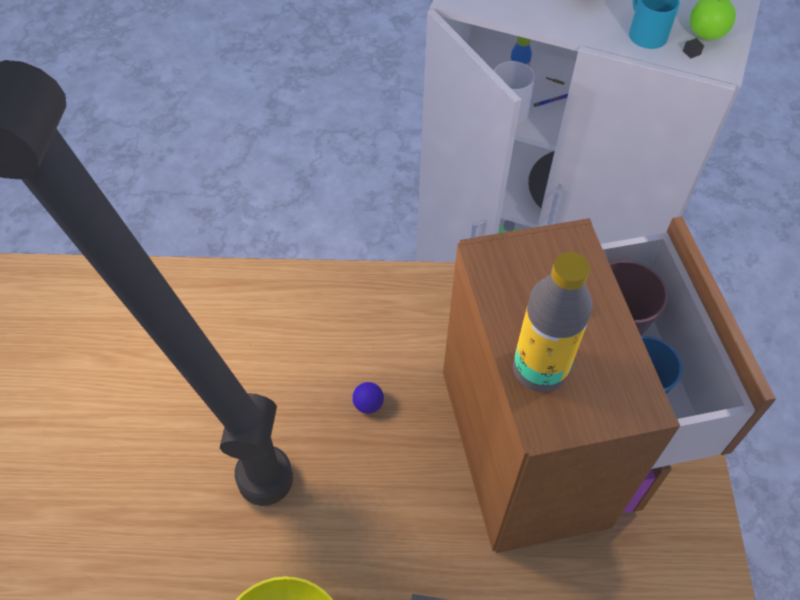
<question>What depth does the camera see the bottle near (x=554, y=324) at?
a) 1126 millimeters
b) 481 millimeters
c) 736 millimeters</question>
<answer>c</answer>
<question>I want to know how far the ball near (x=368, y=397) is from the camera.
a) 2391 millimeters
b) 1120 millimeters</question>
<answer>b</answer>
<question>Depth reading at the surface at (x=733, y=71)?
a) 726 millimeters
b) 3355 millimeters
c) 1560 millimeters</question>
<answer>c</answer>
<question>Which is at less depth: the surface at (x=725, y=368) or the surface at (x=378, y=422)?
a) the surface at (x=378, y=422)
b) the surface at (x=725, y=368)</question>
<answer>b</answer>
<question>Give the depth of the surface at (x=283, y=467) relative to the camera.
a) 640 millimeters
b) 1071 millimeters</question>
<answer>b</answer>
